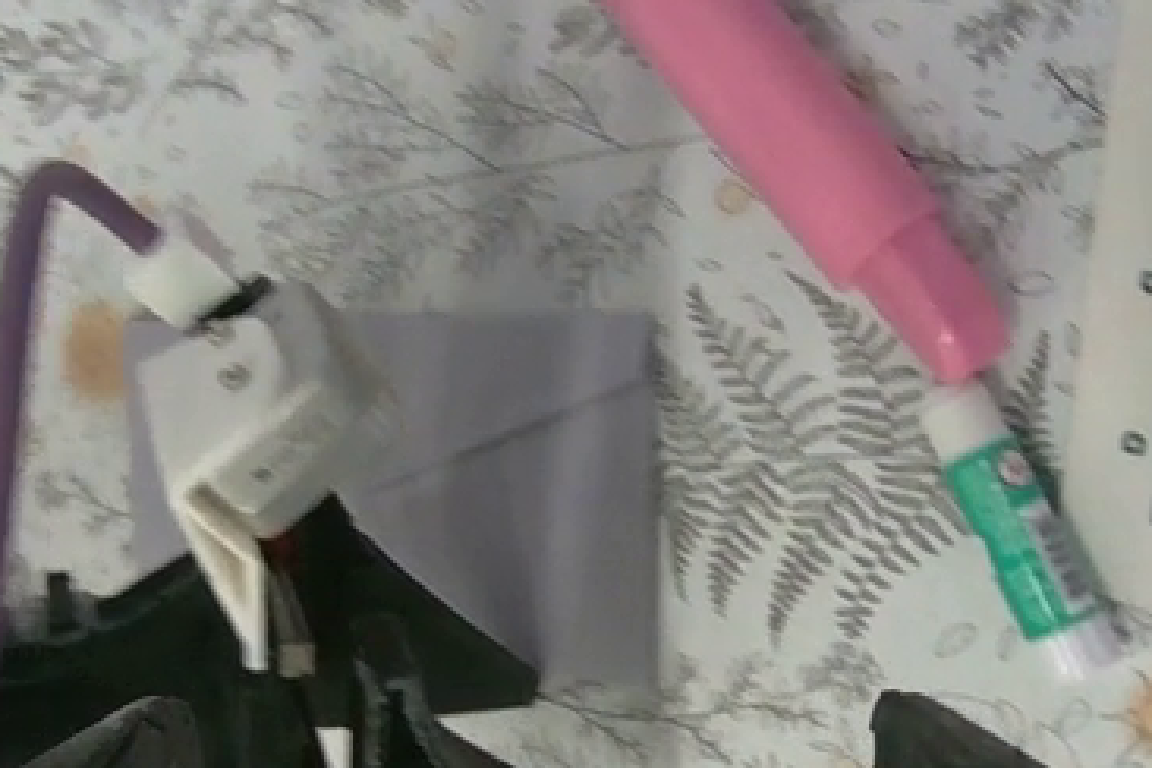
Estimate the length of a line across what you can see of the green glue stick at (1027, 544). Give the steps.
Physical span ≈ 7.7 cm
Edge pixels: (945, 384), (1092, 672)
Apparent span = sqrt((1092 - 945)^2 + (672 - 384)^2) = 323 px
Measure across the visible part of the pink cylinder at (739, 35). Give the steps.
Physical span ≈ 3.1 cm
Edge pixels: (676, 91), (775, 4)
Apparent span = sqrt((775 - 676)^2 + (91 - 4)^2) = 132 px
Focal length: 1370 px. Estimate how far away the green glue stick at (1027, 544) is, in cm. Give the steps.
Depth = focal length * physical span / apparent span = 1370 * 7.7 / 323 = 32.7 cm
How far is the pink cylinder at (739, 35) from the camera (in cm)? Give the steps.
Depth = focal length * physical span / apparent span = 1370 * 3.1 / 132 = 32.2 cm
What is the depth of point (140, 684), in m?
0.316
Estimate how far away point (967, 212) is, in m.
0.337
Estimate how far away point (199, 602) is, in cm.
32.1
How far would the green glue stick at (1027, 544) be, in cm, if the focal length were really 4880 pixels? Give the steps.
Depth = focal length * physical span / apparent span = 4880 * 7.7 / 323 = 116.3 cm
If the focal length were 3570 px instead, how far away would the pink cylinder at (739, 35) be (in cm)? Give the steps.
Depth = focal length * physical span / apparent span = 3570 * 3.1 / 132 = 83.8 cm
